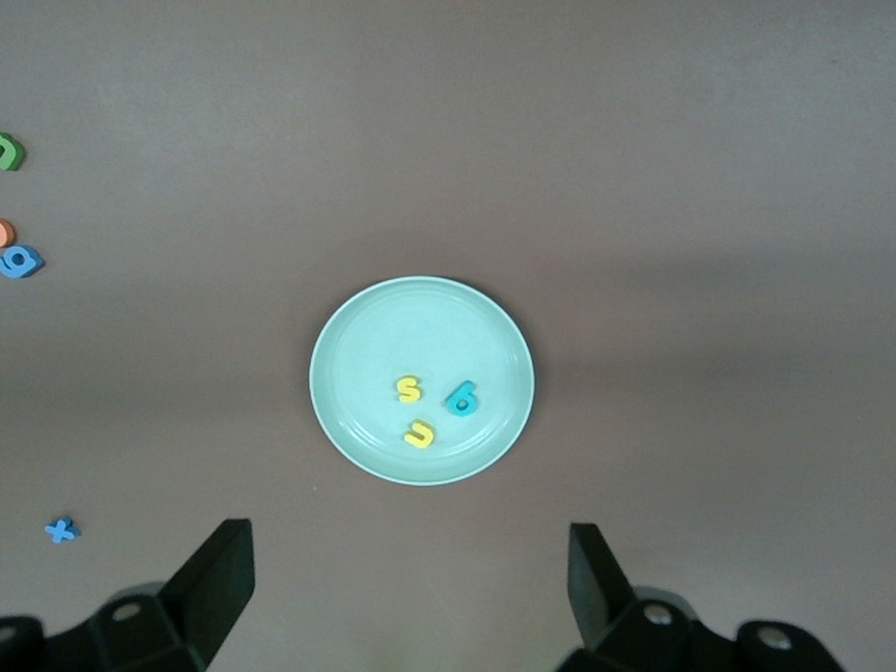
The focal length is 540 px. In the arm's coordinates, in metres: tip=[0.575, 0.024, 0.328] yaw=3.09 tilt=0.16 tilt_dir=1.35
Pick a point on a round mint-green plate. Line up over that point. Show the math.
Round mint-green plate: at (434, 329)
Spot straight below the gripper: (444, 306)
Error right in the image ~ -0.010 m
Error up in the image ~ -0.022 m
Image right, in the arm's axes = (cos(yaw), sin(yaw)) = (cos(3.09), sin(3.09)) = (-0.999, 0.052)
Image up, in the arm's axes = (-sin(yaw), cos(yaw)) = (-0.052, -0.999)
Move = error right * image right + error up * image up = -0.010 * (-0.999, 0.052) + (-0.022) * (-0.052, -0.999) = (0.011, 0.021) m
Goal = tip + move = (0.575, 0.024) + (0.011, 0.021) = (0.586, 0.045) m
Distance to move = sqrt(0.011**2 + 0.021**2) = 0.024 m
Already lined up (within 0.02 m)? 0.024 >= 0.02, so no
